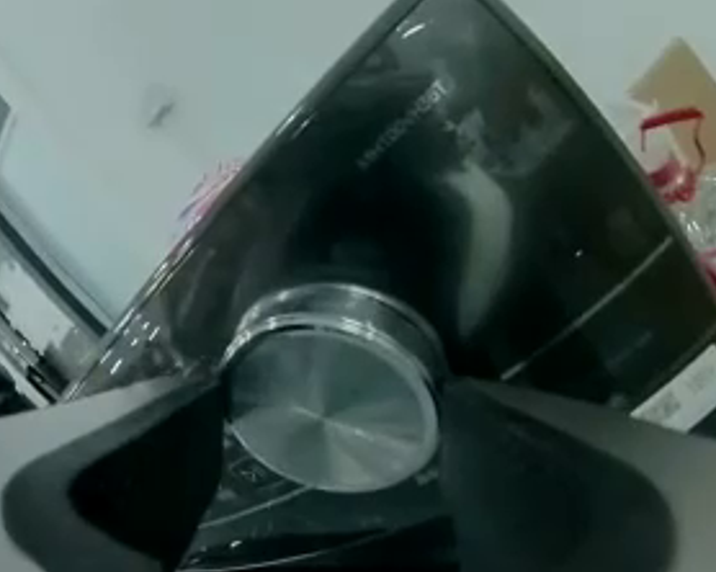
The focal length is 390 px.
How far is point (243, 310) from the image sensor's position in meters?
0.111

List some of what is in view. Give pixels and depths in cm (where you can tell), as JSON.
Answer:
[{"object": "silver dial", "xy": [330, 405], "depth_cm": 10.4}, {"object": "washing machine", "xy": [503, 184]}]

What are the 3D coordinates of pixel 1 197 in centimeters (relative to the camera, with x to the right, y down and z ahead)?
(-176.8, -34.6, 146.1)

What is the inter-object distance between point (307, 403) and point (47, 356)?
2653 millimetres

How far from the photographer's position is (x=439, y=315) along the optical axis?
0.356ft

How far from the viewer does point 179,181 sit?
0.909 m

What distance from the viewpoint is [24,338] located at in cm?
195.6

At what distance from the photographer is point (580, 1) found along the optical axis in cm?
58.0

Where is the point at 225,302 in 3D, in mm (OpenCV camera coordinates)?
(-38, 6, 111)

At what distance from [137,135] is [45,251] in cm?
121.3

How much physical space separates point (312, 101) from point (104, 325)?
2021 millimetres

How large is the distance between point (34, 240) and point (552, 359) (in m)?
2.173

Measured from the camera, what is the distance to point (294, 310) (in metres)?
0.100

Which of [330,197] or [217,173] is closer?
[330,197]

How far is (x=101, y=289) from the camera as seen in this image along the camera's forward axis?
64.19 inches

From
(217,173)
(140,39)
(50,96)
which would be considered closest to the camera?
(217,173)

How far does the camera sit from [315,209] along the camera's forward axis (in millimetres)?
98

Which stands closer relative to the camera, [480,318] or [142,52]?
[480,318]
